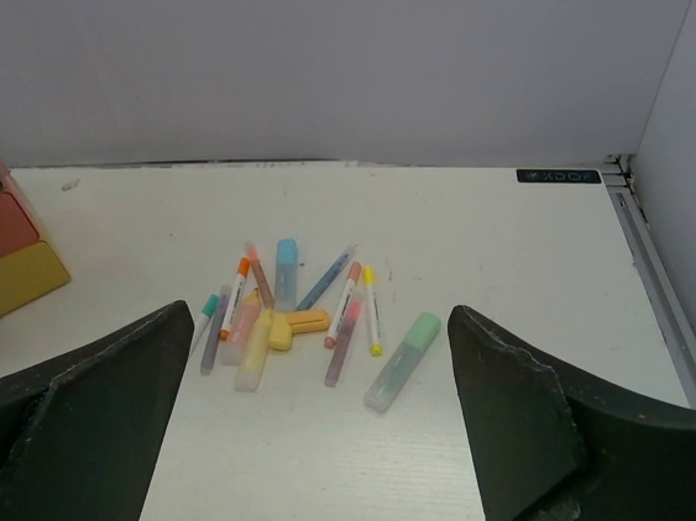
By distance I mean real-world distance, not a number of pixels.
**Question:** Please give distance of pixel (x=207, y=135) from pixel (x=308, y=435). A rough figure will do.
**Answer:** 555 mm

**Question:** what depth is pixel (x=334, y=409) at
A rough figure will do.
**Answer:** 456 mm

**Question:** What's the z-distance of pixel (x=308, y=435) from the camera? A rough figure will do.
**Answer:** 440 mm

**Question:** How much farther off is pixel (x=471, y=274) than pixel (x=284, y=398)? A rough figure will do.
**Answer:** 92 mm

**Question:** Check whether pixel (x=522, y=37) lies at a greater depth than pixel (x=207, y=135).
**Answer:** no

